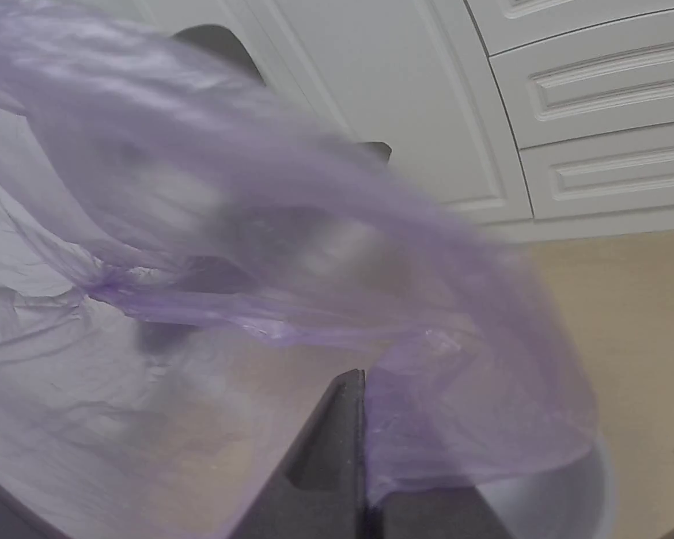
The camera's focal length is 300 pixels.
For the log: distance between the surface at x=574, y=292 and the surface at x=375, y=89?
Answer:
~57.4 centimeters
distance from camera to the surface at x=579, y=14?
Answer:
Around 24.4 centimeters.
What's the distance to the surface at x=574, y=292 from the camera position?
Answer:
It's about 49.4 centimeters away.
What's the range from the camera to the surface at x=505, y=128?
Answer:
It's 45.2 centimeters away.
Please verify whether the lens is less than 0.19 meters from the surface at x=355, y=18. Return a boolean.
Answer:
false
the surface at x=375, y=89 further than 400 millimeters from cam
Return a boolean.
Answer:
true
